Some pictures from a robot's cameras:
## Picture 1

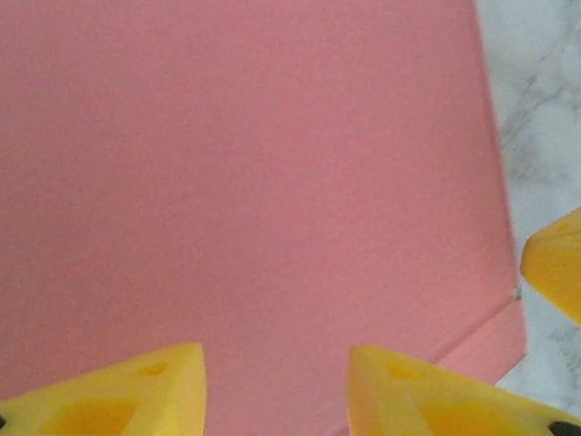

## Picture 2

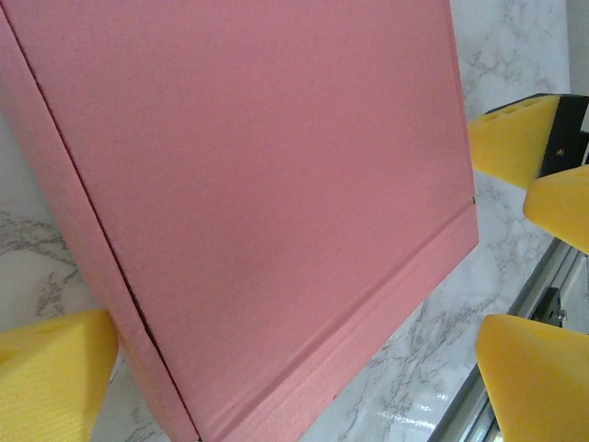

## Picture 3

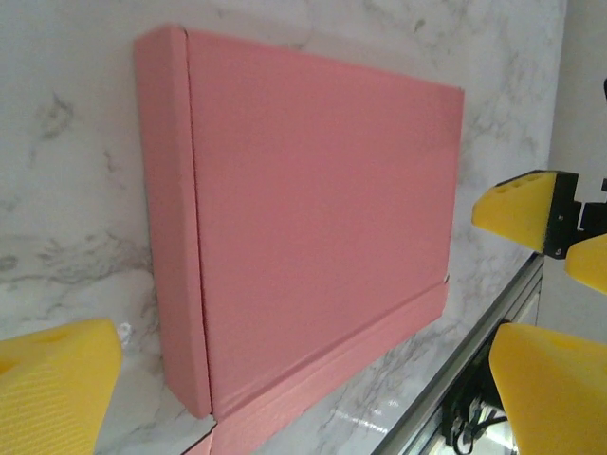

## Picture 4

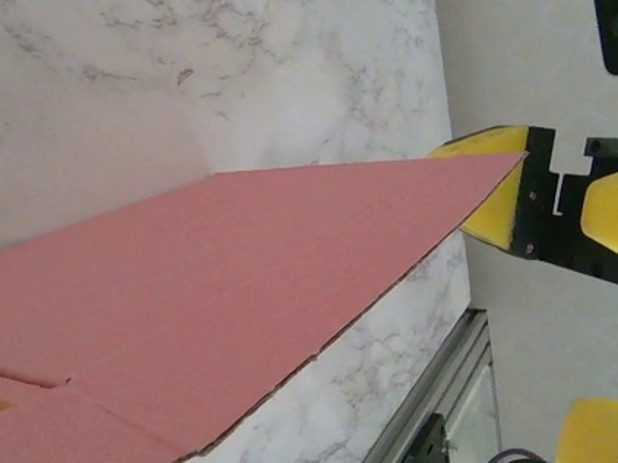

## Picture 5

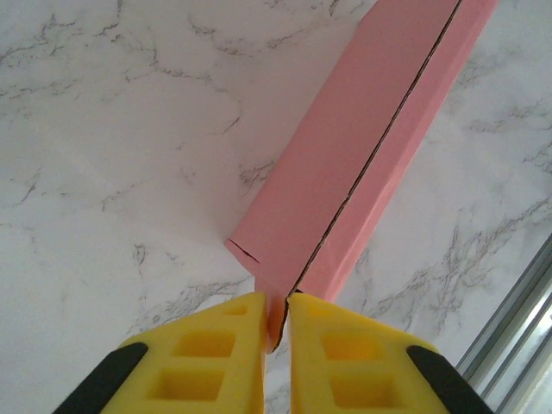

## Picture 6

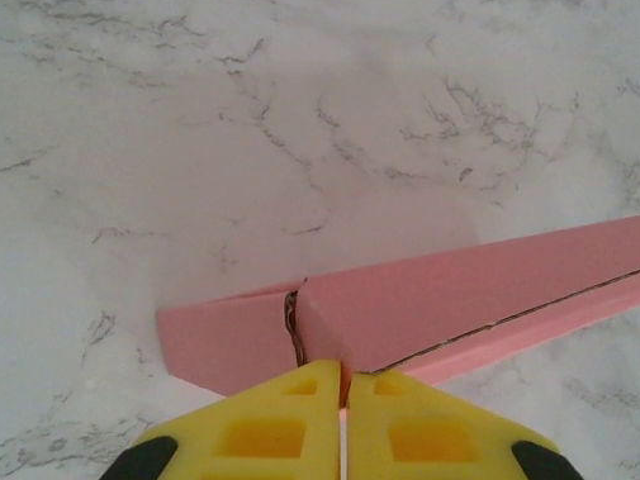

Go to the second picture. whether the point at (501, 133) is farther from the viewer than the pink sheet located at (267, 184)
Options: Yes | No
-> Yes
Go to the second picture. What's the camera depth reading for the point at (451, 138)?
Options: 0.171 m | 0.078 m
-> 0.171 m
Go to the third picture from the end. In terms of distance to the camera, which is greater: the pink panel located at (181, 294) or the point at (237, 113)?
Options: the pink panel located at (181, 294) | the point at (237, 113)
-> the point at (237, 113)
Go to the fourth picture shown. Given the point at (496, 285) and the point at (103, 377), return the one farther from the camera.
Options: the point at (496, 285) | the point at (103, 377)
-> the point at (496, 285)
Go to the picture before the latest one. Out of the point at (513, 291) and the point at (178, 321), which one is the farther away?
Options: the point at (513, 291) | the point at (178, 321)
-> the point at (513, 291)
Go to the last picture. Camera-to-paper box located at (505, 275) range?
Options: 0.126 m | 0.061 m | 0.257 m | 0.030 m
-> 0.126 m
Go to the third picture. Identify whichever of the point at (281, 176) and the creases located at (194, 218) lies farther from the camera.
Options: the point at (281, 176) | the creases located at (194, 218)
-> the point at (281, 176)
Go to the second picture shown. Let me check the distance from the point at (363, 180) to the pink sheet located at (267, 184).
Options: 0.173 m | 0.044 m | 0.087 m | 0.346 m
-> 0.044 m
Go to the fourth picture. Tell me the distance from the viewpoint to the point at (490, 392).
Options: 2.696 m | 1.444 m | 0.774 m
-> 0.774 m
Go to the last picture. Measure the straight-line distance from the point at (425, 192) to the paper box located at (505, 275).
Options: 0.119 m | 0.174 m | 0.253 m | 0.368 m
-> 0.174 m
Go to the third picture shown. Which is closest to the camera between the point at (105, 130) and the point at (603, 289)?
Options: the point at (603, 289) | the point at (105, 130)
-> the point at (105, 130)
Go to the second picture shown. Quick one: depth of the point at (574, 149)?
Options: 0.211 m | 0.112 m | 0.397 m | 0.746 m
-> 0.211 m
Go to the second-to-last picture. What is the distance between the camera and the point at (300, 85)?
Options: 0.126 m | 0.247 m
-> 0.247 m
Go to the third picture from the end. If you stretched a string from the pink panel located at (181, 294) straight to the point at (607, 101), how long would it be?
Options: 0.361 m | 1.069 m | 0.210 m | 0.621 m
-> 0.621 m
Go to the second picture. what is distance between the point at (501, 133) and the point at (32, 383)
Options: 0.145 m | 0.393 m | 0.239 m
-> 0.239 m
